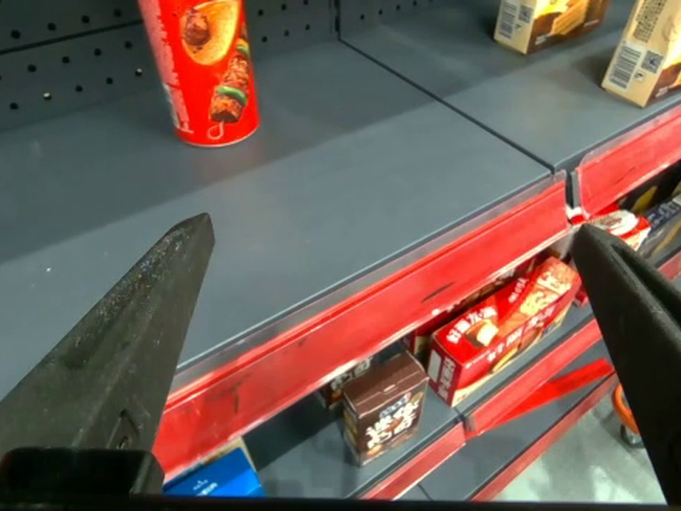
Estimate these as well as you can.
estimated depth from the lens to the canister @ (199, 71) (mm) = 308
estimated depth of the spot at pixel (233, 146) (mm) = 353
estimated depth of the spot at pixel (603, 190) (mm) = 349
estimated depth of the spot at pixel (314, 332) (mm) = 249
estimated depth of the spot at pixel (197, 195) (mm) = 316
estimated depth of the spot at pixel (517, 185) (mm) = 318
